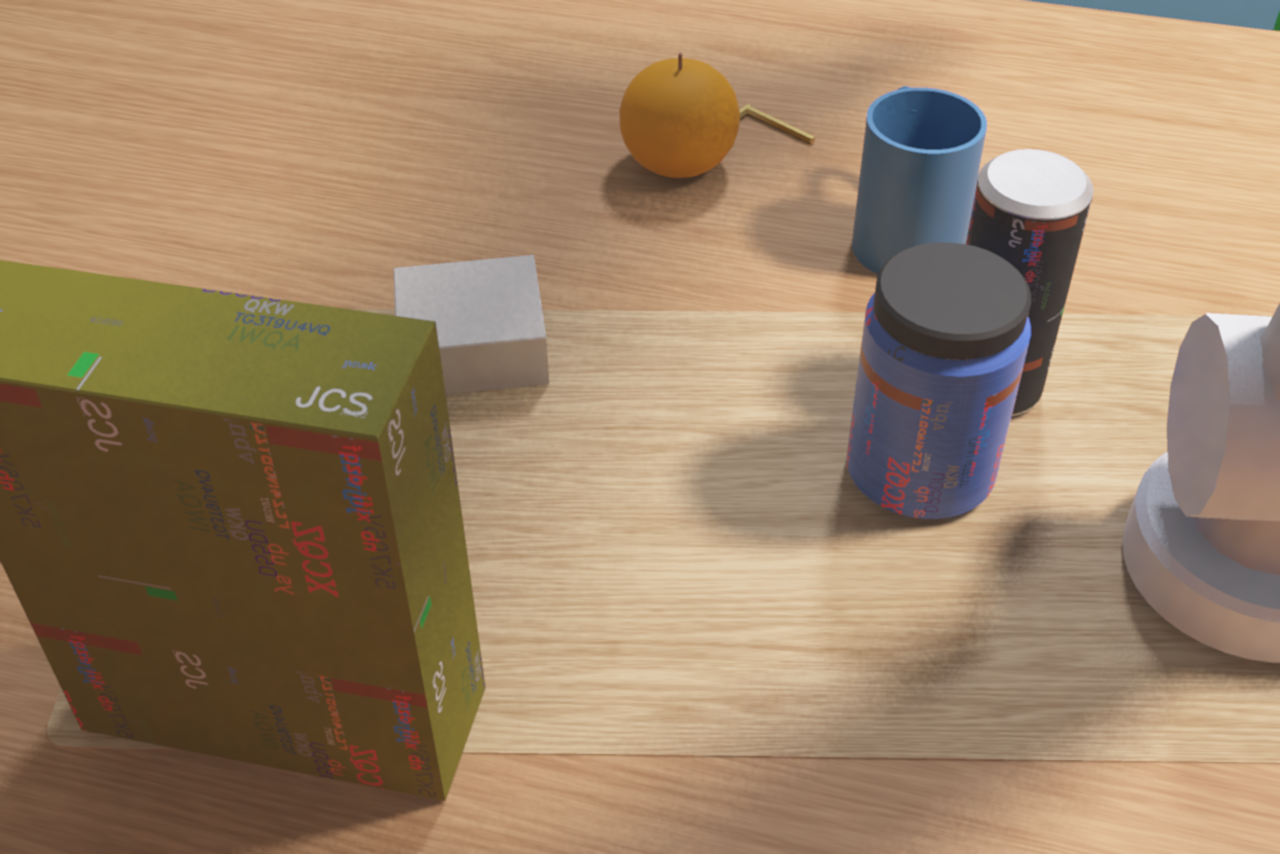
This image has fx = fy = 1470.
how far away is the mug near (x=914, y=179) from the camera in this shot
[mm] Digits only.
796
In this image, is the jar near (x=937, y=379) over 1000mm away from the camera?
no
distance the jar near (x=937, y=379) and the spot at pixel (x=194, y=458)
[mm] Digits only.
321
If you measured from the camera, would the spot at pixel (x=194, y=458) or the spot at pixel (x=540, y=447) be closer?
spot at pixel (x=194, y=458)
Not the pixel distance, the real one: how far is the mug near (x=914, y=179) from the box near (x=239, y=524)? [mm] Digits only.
441
